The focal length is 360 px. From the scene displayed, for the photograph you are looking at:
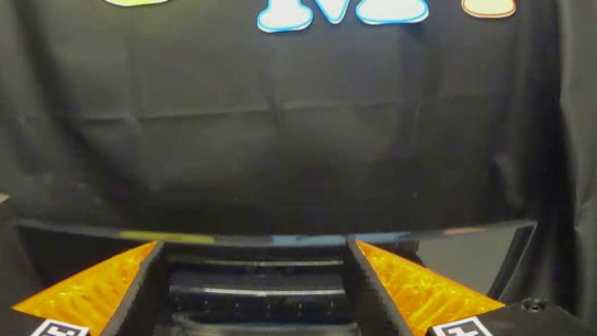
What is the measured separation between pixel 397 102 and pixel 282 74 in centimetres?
24.8

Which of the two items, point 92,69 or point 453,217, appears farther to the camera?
point 453,217

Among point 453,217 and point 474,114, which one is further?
point 453,217

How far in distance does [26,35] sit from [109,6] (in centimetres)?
24.4

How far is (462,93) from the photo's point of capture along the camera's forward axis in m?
0.722

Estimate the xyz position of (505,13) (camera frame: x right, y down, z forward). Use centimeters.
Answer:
(49.7, -38.1, 66.2)

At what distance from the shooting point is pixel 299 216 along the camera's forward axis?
817 millimetres

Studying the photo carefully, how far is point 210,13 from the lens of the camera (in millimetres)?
665

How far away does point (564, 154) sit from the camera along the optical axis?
25.75 inches

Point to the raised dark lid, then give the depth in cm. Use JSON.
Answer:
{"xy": [273, 226], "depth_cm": 82.9}

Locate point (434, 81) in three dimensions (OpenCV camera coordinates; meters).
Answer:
(0.295, -0.198, 0.708)

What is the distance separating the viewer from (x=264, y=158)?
0.764 meters

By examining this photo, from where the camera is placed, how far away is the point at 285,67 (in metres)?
0.699

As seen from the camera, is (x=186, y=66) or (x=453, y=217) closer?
(x=186, y=66)

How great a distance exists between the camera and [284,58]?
693mm

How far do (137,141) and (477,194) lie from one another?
82.9 centimetres

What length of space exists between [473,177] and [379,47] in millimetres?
427

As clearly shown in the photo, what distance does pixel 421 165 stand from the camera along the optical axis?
77.5 cm
